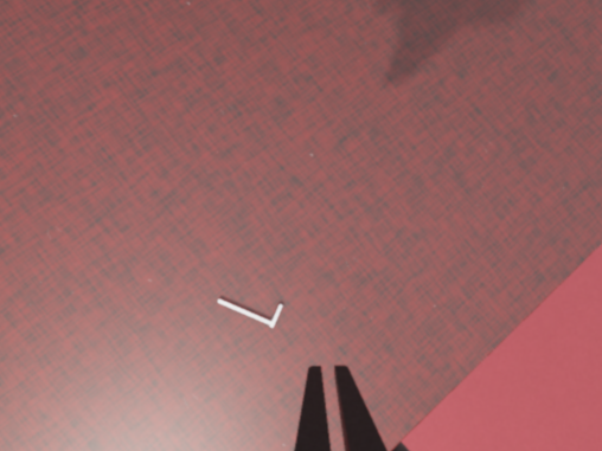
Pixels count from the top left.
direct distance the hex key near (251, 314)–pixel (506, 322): 0.262 metres.
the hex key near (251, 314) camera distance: 0.382 metres.
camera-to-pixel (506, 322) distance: 0.417 metres.
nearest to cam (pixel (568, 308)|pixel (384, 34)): Pixel (384, 34).
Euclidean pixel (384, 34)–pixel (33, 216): 0.394 metres.
